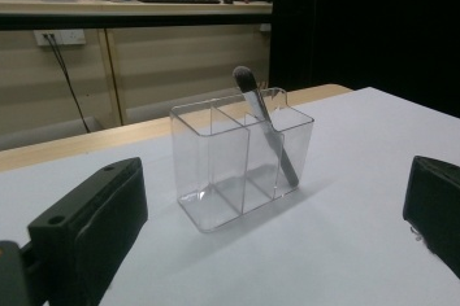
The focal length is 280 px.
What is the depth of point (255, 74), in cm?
188.8
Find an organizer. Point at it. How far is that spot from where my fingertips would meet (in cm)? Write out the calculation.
Where the fingertips would meet: pixel (270, 169), depth ≈ 11.4 cm
Organizer: pixel (241, 164), depth ≈ 23.8 cm
Forward = object depth − fingertip depth = 23.8 − 11.4 = 12.4 cm
Right of the fingertips ≈ -1.4 cm
Down from the fingertips ≈ 0.4 cm
Straight-line distance = √(forward² + right² + down²) = √(12.4² + (-1.4)² + 0.4²) = 12.5 cm
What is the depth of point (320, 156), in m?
0.383
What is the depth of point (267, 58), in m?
1.882
